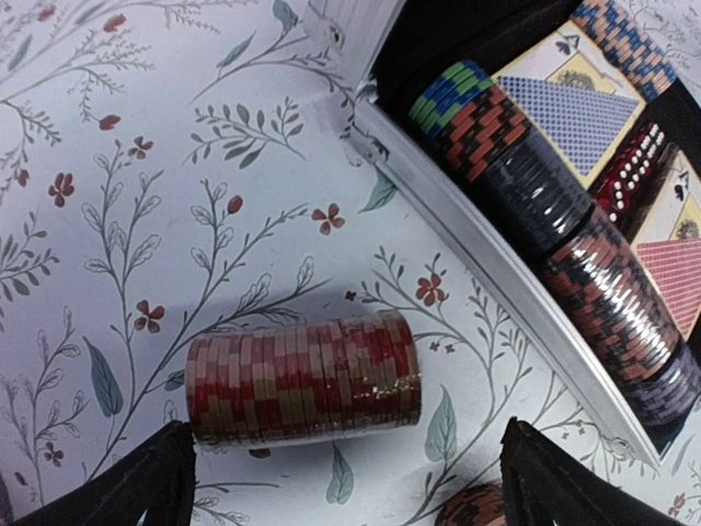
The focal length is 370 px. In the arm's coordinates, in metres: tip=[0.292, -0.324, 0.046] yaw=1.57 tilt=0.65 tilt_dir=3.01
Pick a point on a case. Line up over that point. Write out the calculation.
Case: pixel (458, 30)
Spot straight below the gripper: (345, 439)
Offset right in the picture ≈ 0.045 m
Offset up in the picture ≈ 0.147 m
Picture right, in the arm's axes = (cos(yaw), sin(yaw)) = (cos(1.57), sin(1.57)) = (0.001, 1.000)
Picture up, in the arm's axes = (-sin(yaw), cos(yaw)) = (-1.000, 0.001)
Move = offset right × picture right + offset up × picture up = 0.045 × (0.001, 1.000) + 0.147 × (-1.000, 0.001) = (-0.147, 0.045) m
Target = tip + move = (0.292, -0.324) + (-0.147, 0.045) = (0.145, -0.279) m
Distance to move = √((-0.147)² + 0.045²) = 0.154 m
Lined up before moving (within 0.02 m)? 0.154 ≥ 0.02, so no
